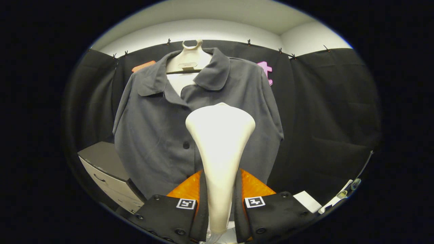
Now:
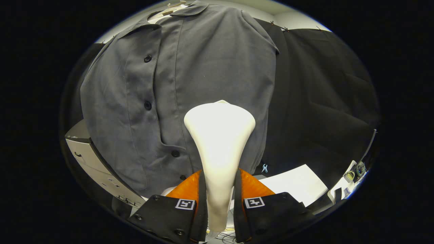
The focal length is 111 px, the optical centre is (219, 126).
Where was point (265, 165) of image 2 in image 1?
hidden
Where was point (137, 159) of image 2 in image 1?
hidden
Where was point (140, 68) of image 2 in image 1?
[181, 149]
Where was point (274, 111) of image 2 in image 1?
[279, 148]
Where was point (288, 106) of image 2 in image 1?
[292, 142]
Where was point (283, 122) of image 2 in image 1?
[287, 157]
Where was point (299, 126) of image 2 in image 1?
[302, 160]
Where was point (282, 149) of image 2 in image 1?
[286, 180]
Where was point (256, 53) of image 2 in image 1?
[266, 143]
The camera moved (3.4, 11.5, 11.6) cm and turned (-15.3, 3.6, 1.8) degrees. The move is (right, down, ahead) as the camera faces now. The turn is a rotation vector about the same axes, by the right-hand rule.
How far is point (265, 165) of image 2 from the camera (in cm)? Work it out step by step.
In image 1: hidden, so can't triangulate
Depth ≈ 117.5 cm
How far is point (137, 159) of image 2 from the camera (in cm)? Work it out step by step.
In image 1: hidden, so can't triangulate
Depth ≈ 19.4 cm
